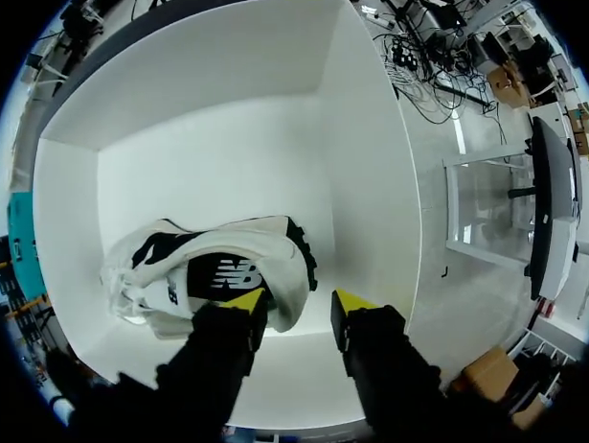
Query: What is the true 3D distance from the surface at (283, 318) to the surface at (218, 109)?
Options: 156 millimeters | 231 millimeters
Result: 231 millimeters
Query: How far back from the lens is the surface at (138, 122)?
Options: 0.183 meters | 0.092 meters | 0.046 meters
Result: 0.183 meters
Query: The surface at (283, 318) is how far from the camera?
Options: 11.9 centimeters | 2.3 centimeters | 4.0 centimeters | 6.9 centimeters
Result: 11.9 centimeters
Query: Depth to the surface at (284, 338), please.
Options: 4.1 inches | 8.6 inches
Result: 8.6 inches
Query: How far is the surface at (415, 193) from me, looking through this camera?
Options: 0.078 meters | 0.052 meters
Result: 0.078 meters
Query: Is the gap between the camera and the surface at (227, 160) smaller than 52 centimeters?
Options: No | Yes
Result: Yes
